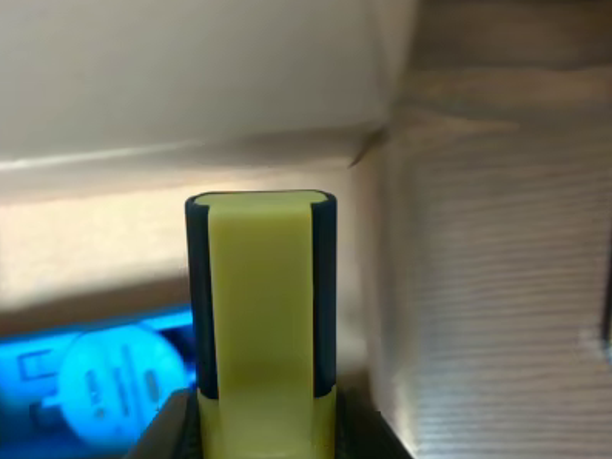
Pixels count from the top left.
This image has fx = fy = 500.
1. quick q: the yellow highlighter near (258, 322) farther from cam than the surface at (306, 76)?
no
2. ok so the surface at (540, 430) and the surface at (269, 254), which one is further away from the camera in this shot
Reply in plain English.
Out of the surface at (540, 430) and the surface at (269, 254), the one further from the camera is the surface at (540, 430).
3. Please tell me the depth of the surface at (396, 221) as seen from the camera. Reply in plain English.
In camera coordinates, the surface at (396, 221) has a depth of 209 millimeters.
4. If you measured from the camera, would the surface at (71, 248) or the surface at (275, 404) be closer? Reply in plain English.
Depth-wise, of the surface at (71, 248) and the surface at (275, 404), the nearer is the surface at (275, 404).
